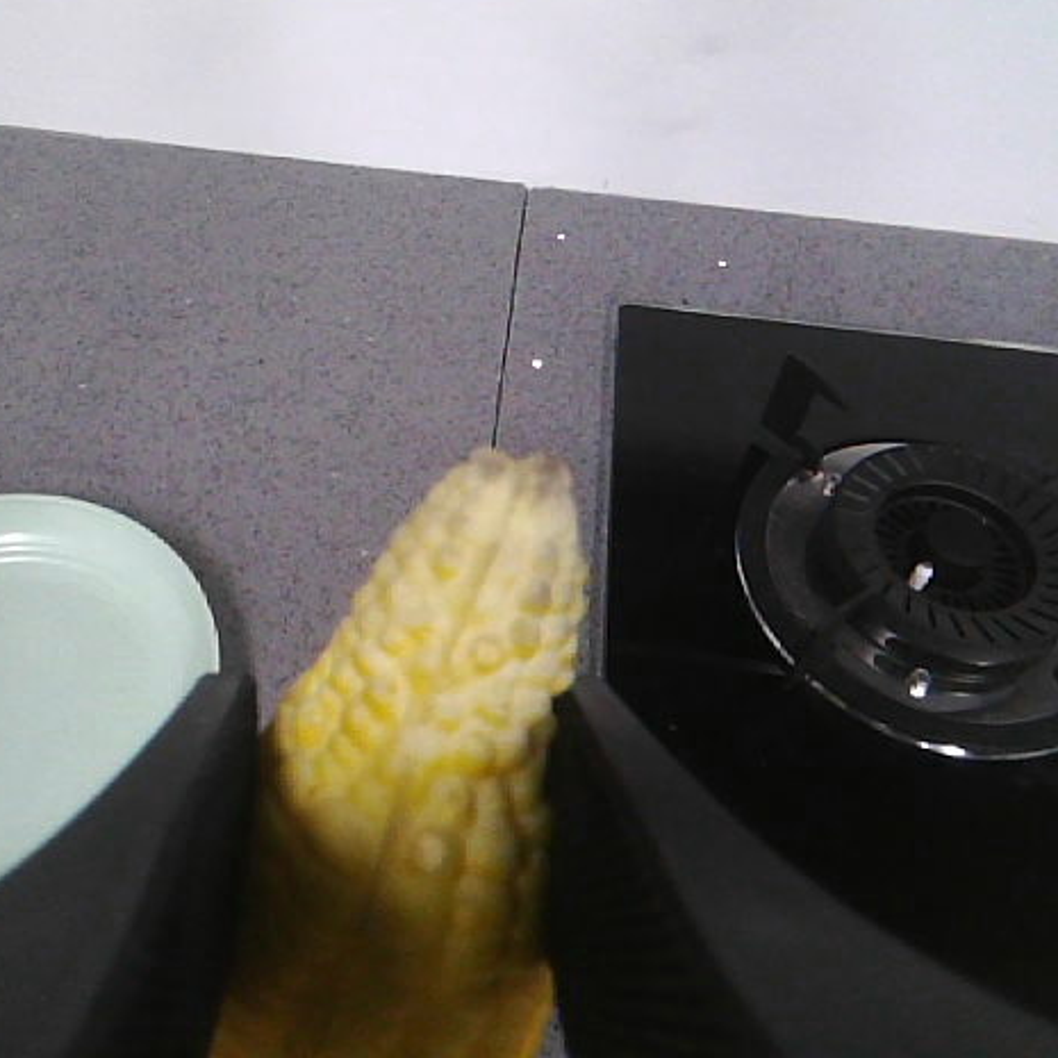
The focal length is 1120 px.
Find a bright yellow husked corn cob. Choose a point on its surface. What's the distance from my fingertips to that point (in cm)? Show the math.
Where the fingertips would meet: pixel (402, 755), depth ~ 12.0 cm
Bright yellow husked corn cob: pixel (397, 863), depth ~ 10.3 cm
Forward = object depth - fingertip depth = 10.3 - 12.0 = -1.7 cm
Right of the fingertips ~ -0.1 cm
Down from the fingertips ~ 0.6 cm
Straight-line distance = sqrt(forward**2 + right**2 + down**2) = sqrt((-1.7)**2 + (-0.1)**2 + 0.6**2) = 1.8 cm
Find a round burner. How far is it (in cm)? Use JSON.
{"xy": [933, 585], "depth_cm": 50.1}
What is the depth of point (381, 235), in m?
0.686
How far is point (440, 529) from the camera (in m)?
0.119
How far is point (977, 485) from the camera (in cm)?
52.6
